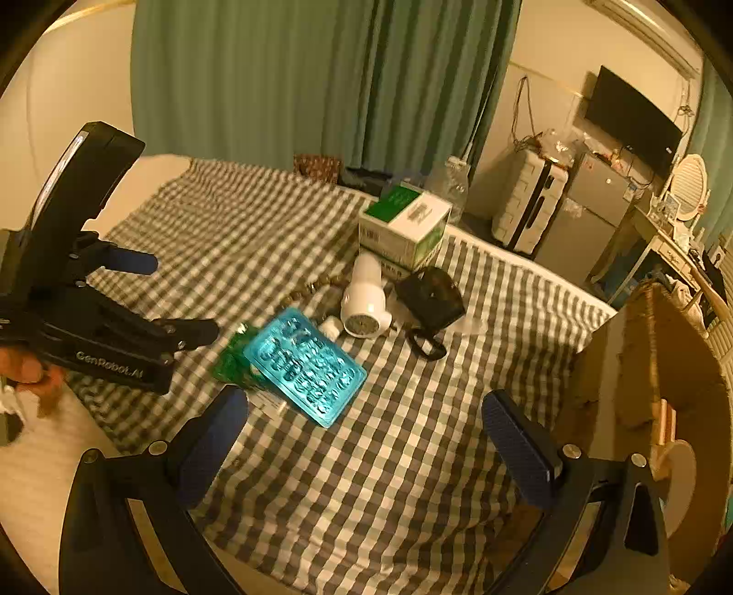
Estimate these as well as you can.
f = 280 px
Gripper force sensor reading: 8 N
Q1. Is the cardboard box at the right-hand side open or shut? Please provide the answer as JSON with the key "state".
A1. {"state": "open"}

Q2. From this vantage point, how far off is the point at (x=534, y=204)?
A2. approx. 125.4 centimetres

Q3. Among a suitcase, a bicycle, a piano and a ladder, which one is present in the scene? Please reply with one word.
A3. Suitcase

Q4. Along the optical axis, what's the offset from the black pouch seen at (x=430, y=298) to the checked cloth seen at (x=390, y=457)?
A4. approx. -8.1 centimetres

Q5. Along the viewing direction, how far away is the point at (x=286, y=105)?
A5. approx. 105.0 centimetres

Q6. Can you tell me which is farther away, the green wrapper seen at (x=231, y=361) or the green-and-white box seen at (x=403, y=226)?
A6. the green-and-white box

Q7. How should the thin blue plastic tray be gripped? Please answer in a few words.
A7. Gently, by its edges.

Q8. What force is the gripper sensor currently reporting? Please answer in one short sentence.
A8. The gripper force sensor is reporting 8 N.

